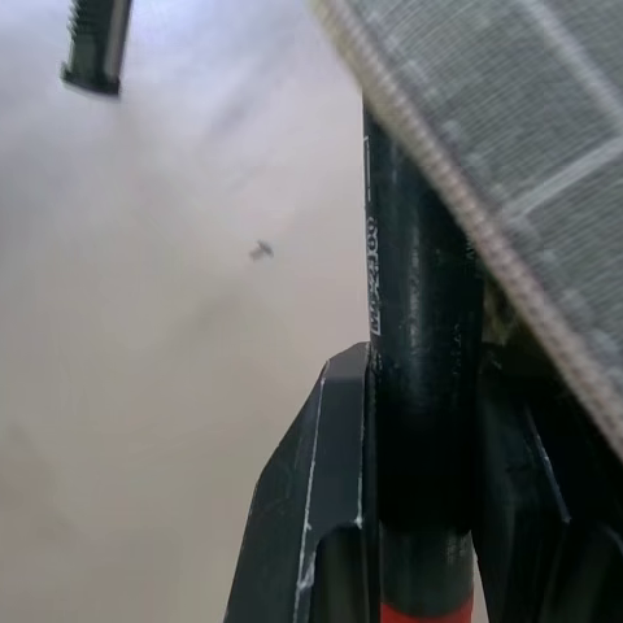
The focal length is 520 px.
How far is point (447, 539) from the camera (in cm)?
7.9
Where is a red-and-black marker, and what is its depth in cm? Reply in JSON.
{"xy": [425, 279], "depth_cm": 7.0}
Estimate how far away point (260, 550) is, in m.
0.057
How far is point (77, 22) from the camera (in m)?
0.170
